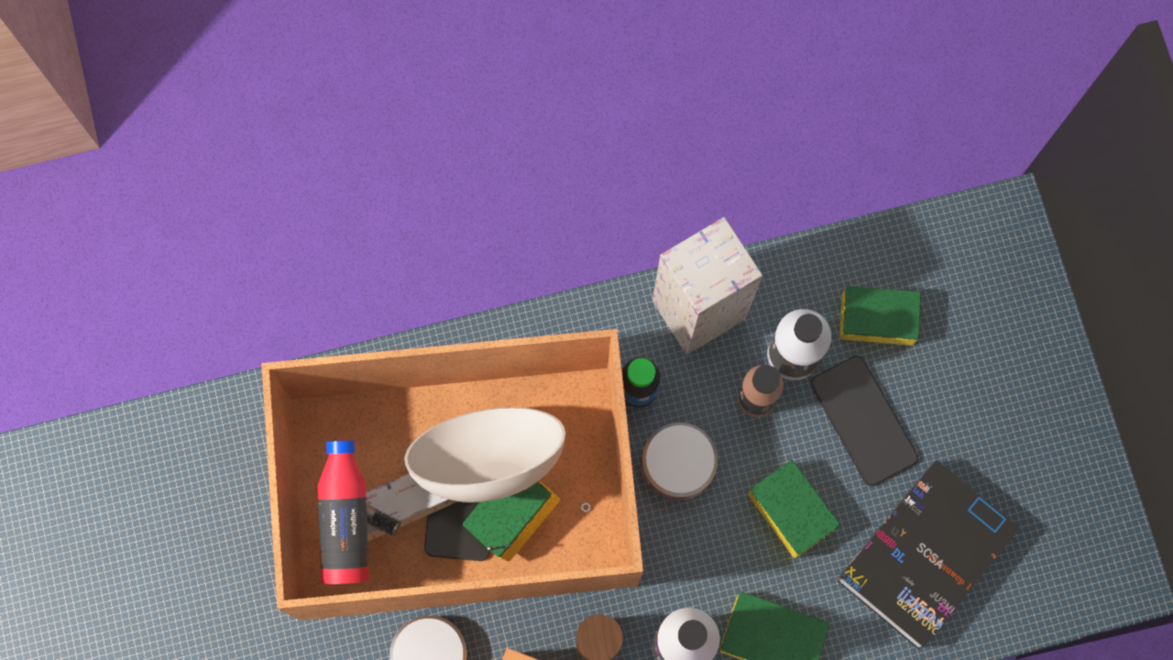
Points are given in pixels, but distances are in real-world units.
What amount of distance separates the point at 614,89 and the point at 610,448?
3.563ft

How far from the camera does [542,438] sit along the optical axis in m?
2.070

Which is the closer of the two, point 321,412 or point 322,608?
point 322,608

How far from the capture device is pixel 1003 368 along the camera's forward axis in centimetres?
217.4

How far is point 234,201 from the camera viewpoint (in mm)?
3042

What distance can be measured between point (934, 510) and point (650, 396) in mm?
343

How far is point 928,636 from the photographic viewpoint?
6.794 feet

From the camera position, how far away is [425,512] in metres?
2.091

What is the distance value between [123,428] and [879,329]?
0.874 meters

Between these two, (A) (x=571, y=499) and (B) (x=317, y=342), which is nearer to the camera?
(A) (x=571, y=499)

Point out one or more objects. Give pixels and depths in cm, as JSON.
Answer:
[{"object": "can", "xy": [679, 461], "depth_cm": 211.1}]

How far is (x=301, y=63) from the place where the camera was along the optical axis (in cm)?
309.7

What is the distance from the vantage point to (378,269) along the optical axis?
3019mm

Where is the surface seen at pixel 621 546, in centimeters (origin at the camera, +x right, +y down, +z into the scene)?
(4.0, 24.5, 212.1)

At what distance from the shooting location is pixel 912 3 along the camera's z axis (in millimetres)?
3131

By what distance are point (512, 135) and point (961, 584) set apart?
127.6 cm

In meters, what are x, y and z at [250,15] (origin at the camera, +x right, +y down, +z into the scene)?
(-0.558, -0.523, 3.115)

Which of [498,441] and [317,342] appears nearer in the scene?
[498,441]
